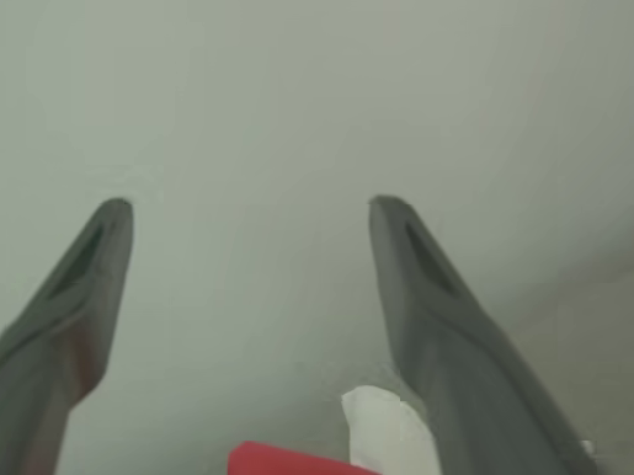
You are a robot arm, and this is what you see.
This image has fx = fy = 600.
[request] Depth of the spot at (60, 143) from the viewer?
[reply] I'd say 32.8 centimeters.
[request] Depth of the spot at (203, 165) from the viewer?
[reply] I'd say 36.6 centimeters.
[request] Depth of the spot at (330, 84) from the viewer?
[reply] I'd say 37.5 centimeters.
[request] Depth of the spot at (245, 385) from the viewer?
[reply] I'd say 44.5 centimeters.
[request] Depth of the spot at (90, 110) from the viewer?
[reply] I'd say 32.7 centimeters.
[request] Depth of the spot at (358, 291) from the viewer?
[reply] I'd say 44.9 centimeters.
